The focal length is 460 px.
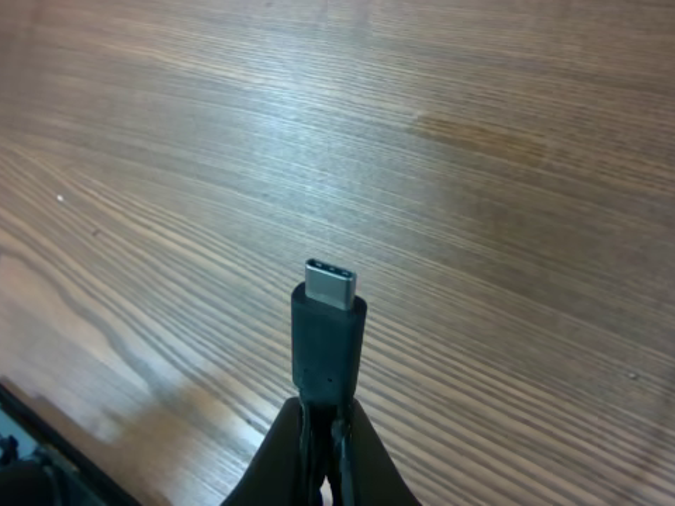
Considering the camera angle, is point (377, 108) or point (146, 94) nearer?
point (377, 108)

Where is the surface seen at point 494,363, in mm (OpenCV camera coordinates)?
(94, 67, 278)

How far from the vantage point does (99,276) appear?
1.361 ft

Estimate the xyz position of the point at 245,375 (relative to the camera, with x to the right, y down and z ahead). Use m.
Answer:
(-0.070, 0.093, 0.343)

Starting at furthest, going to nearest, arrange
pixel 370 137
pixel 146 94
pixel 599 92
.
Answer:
1. pixel 146 94
2. pixel 370 137
3. pixel 599 92

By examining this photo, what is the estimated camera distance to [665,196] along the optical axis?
0.835 ft

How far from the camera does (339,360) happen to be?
0.267ft

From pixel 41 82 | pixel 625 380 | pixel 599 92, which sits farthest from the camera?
pixel 41 82

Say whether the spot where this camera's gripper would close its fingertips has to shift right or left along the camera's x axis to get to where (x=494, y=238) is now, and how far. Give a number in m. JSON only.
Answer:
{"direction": "right", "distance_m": 0.100}

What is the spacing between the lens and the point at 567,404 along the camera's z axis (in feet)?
0.857

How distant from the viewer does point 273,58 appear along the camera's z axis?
0.367 metres

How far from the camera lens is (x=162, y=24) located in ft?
1.386

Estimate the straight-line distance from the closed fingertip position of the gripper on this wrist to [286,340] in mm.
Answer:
243

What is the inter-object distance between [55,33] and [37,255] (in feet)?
0.802

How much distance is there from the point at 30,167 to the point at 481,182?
1.503ft

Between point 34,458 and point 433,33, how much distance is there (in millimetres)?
474

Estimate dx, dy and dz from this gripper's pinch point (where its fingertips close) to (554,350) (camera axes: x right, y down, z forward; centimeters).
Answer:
(12.9, 2.2, 17.2)

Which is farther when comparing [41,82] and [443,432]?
[41,82]

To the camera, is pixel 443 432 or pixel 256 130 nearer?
pixel 443 432

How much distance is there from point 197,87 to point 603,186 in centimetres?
32.3

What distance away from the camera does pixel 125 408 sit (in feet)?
1.267

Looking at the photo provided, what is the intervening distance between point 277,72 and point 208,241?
0.147 metres

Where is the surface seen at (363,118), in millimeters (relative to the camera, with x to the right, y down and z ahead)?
(18, -97, 330)

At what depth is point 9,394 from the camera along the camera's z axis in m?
0.440

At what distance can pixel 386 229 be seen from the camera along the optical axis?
0.314m

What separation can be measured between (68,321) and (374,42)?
37.1cm

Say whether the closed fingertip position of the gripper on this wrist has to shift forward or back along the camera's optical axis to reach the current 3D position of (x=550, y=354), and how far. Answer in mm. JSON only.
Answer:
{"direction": "forward", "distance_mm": 172}
